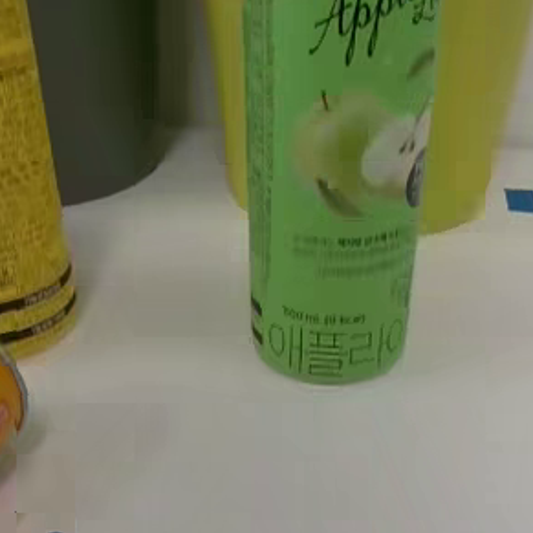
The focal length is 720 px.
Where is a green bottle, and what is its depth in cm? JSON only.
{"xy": [343, 99], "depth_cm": 21.5}
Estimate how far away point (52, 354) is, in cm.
28.5
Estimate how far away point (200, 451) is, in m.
0.243
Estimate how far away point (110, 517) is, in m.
0.217
